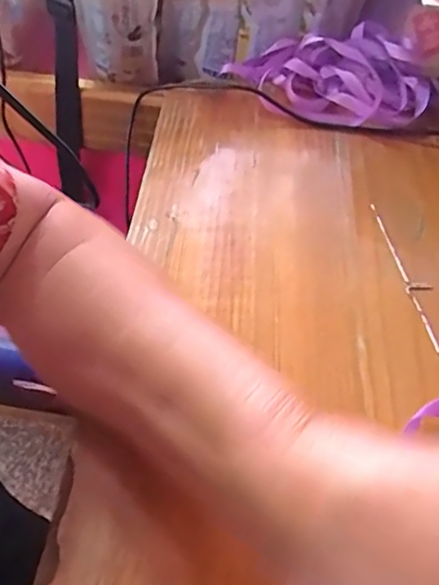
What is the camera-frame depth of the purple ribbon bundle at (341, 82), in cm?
47.1
